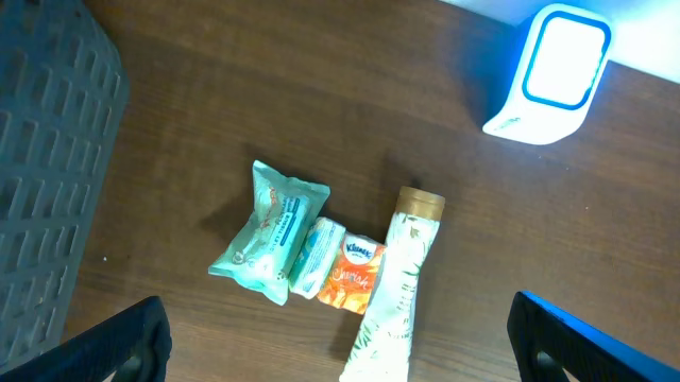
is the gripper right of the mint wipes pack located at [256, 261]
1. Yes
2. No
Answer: 1. Yes
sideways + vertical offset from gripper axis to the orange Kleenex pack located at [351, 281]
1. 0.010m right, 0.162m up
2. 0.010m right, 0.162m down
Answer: 2. 0.010m right, 0.162m down
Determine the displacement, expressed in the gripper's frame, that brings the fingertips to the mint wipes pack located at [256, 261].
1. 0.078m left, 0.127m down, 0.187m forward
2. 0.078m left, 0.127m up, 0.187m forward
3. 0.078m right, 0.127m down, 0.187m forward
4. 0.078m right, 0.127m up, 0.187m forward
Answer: 1. 0.078m left, 0.127m down, 0.187m forward
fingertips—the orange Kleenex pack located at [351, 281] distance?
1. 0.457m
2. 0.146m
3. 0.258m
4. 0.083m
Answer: 3. 0.258m
